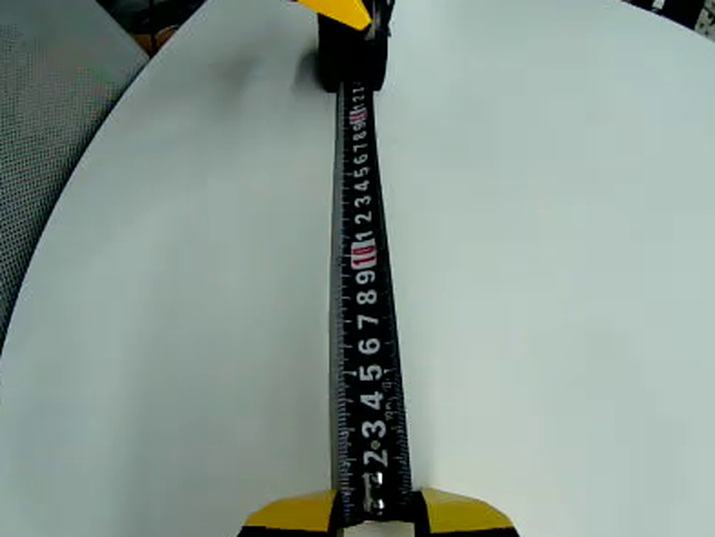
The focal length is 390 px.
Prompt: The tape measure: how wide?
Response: 2.2 centimetres

